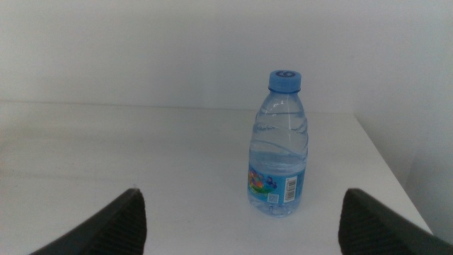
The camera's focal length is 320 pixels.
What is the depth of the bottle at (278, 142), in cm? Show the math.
Real span: about 16.7 cm
Edges: (274, 215), (283, 70)
Span in pixels = sqrt((283 - 274)^2 + (215 - 70)^2) = 145 px
Depth = focal length * real span / span in pixels = 320 * 16.7 / 145 = 36.9 cm
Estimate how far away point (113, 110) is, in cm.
64.1
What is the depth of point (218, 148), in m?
0.528
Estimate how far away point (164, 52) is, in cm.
60.7
